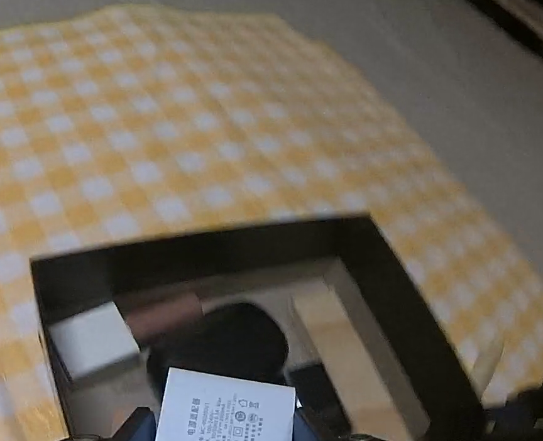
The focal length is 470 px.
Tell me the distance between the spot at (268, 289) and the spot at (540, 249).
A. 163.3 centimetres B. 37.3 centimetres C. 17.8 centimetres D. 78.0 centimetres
B
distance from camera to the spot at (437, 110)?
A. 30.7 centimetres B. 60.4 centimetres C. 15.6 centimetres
B
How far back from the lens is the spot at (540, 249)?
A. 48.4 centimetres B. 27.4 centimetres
A
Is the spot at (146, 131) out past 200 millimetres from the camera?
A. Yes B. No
A
